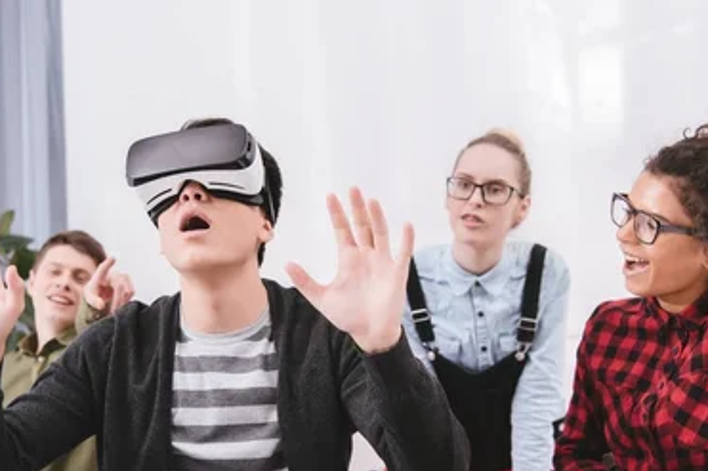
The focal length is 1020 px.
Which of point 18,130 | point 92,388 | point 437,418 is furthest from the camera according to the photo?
point 18,130

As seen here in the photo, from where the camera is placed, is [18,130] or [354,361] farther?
[18,130]

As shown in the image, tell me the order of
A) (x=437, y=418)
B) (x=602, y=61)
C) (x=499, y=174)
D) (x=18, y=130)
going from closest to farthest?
(x=437, y=418), (x=499, y=174), (x=602, y=61), (x=18, y=130)

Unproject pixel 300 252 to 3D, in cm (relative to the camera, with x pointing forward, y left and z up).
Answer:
(436, 23, -7)

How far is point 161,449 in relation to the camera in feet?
5.01

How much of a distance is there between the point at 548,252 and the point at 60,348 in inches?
54.0

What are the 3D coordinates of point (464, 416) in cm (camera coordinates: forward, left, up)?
(253, -28, -45)

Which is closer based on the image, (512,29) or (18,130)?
(512,29)

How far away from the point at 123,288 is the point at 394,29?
190 cm

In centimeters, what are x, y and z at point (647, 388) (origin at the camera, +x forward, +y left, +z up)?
(174, -50, -26)

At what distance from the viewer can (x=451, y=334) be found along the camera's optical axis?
255 cm

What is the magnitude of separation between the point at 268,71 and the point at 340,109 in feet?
1.55

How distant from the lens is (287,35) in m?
4.46

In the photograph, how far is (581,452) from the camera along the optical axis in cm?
186

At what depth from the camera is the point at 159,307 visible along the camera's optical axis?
170cm

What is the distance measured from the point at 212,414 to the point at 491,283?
1.17m

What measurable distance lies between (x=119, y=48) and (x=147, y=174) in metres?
3.26

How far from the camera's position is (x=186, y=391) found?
159cm

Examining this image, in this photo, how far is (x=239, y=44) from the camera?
15.1ft

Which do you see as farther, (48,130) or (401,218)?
(48,130)

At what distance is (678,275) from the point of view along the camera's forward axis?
5.80 feet

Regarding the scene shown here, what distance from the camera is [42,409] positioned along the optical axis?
1.56 metres

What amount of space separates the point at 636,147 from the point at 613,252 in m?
0.37
